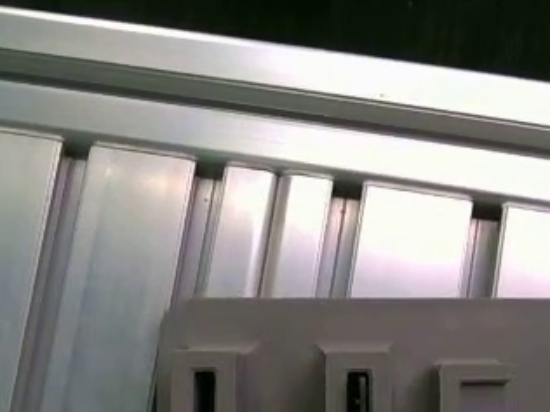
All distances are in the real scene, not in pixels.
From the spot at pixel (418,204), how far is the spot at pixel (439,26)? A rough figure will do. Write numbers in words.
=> Ninety-two centimetres
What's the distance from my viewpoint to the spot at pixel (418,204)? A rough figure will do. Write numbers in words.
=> Nineteen centimetres
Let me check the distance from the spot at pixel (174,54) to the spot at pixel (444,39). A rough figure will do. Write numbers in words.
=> Ninety-one centimetres
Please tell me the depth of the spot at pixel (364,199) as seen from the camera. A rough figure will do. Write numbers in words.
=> Nineteen centimetres
